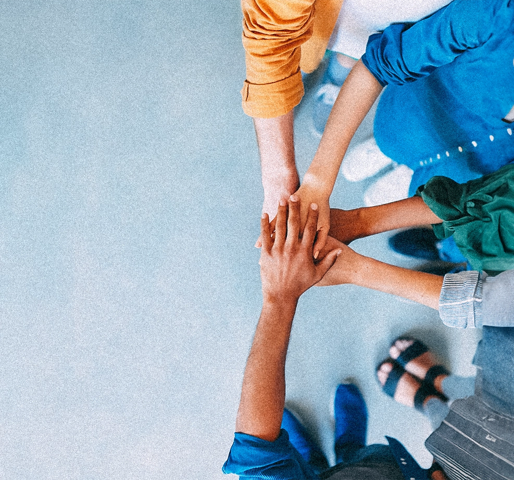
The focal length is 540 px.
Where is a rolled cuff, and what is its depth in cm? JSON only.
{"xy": [272, 97], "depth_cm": 107.1}
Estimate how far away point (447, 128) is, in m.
1.149
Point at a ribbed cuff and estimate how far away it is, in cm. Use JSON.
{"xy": [461, 300], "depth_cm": 110.0}
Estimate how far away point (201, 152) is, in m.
1.530
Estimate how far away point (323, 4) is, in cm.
108.1
